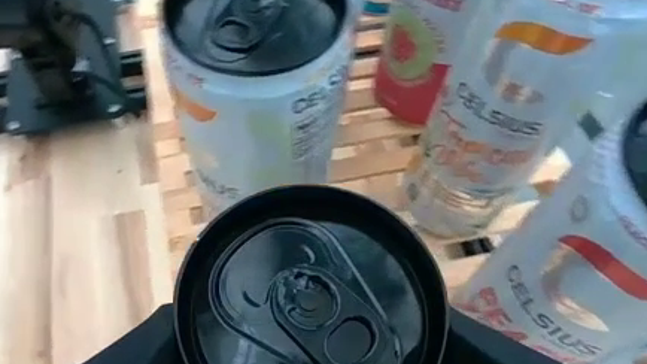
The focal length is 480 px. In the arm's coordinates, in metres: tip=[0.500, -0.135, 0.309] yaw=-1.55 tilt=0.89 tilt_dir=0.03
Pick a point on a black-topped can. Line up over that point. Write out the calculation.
Black-topped can: at (310, 319)
Spot straight below the gripper: (309, 321)
Error right in the picture ~ -0.001 m
Error up in the picture ~ -0.006 m
Picture right, in the arm's axes = (cos(yaw), sin(yaw)) = (cos(-1.55), sin(-1.55)) = (0.021, -1.000)
Picture up, in the arm's axes = (-sin(yaw), cos(yaw)) = (1.000, 0.021)
Move = error right * picture right + error up * picture up = -0.001 * (0.021, -1.000) + (-0.006) * (1.000, 0.021) = (-0.006, 0.001) m
Goal = tip + move = (0.500, -0.135) + (-0.006, 0.001) = (0.494, -0.134) m
Distance to move = sqrt((-0.006)**2 + 0.001**2) = 0.006 m
Already lined up (within 0.02 m)? 0.006 < 0.02, so yes
